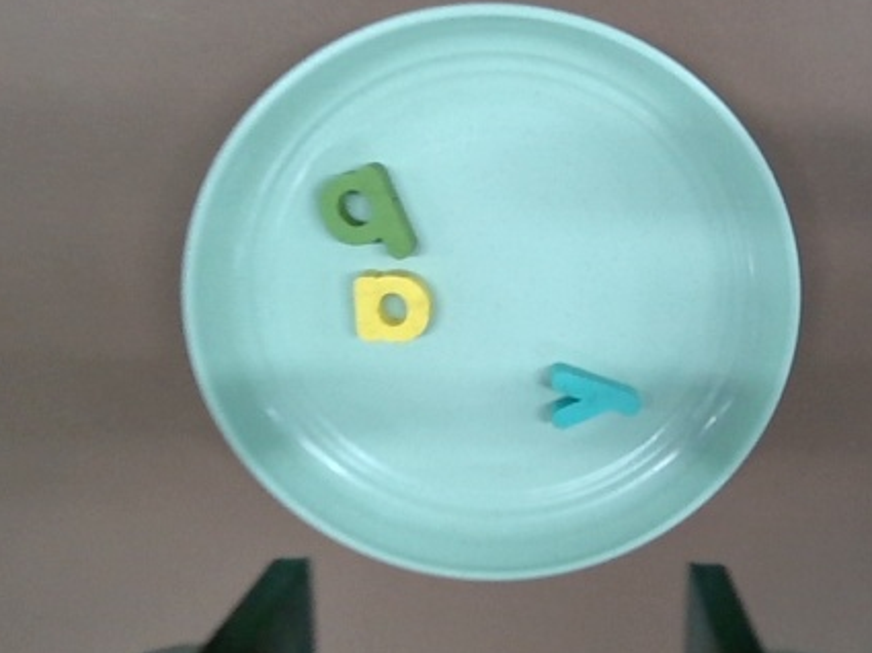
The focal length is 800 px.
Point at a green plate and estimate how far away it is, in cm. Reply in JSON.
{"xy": [600, 218], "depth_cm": 26.6}
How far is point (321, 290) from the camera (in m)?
0.271
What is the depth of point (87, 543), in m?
0.310
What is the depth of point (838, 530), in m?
0.319
